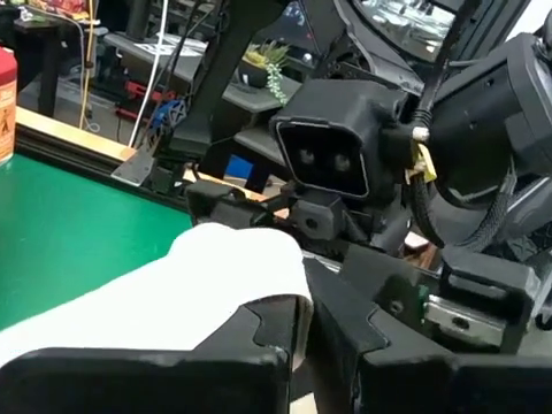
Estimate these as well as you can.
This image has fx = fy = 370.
### Distance, point 332,275 to point 28,31 in m? Format: JSON
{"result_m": 2.040}

### From point 260,212, how far is point 482,315 in m? Format: JSON
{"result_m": 0.114}

### Quick check: how far is point 458,286 from point 304,93 in m? Format: JSON
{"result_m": 0.106}

